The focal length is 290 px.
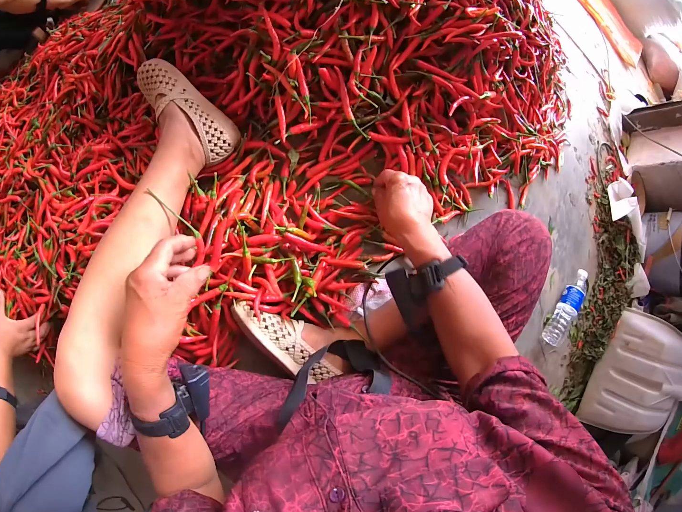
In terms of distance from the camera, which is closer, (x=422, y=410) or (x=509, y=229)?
(x=422, y=410)

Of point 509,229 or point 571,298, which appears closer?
point 509,229

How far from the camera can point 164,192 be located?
0.339m

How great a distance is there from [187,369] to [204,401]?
0.044m

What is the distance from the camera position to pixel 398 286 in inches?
15.27

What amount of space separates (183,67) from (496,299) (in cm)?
62.6

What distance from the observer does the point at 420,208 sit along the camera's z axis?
15.48 inches

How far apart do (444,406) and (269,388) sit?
260 millimetres

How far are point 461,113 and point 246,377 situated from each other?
0.575 meters

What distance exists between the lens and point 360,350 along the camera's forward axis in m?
0.438

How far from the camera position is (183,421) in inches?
9.14

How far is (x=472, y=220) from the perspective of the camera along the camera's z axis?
1.729 ft

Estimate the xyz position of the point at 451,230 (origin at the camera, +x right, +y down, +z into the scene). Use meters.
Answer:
(0.211, -0.049, 0.527)

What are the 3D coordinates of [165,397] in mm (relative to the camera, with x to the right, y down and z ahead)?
(-167, 137, 220)

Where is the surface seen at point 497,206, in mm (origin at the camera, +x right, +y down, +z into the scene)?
(321, -100, 532)

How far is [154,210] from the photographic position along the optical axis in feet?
1.081

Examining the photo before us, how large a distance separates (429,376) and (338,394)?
0.171 metres

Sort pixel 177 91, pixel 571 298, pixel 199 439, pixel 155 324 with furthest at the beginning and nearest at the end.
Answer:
1. pixel 571 298
2. pixel 177 91
3. pixel 199 439
4. pixel 155 324

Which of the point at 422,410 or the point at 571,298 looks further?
the point at 571,298

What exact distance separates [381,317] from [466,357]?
17.8cm

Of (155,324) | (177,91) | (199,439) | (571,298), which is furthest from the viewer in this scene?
(571,298)

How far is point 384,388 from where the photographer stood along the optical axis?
1.083ft

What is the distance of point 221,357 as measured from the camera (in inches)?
18.00
